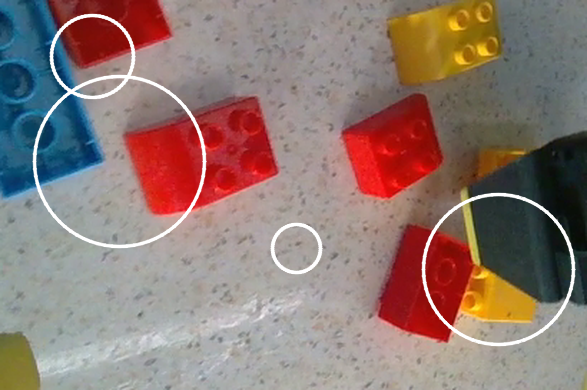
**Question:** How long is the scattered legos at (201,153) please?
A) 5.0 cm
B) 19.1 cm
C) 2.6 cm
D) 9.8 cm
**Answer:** A)

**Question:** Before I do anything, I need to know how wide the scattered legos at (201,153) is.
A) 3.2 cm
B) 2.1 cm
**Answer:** A)

